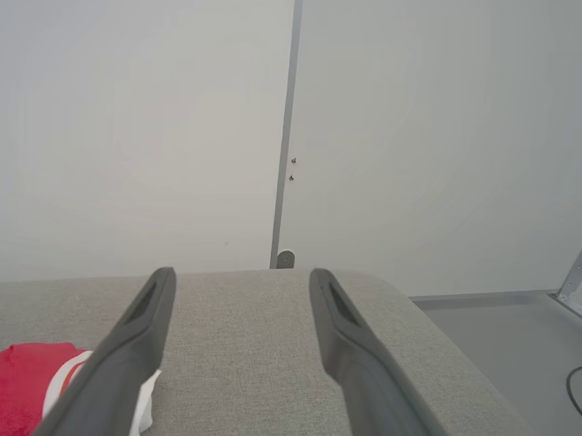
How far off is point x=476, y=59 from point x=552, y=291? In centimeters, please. 81.3 centimeters.
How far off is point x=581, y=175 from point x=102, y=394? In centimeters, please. 120.8 centimeters.
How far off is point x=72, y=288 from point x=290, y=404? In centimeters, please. 32.4 centimeters.
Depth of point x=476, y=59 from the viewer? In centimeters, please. 74.2 centimeters.
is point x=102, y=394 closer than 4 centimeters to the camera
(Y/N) N.
